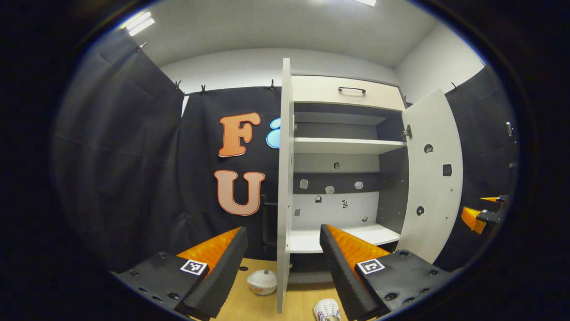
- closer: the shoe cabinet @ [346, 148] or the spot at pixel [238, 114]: the shoe cabinet @ [346, 148]
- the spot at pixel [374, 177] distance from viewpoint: 68.9 cm
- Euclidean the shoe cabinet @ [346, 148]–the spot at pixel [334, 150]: 6.0 cm
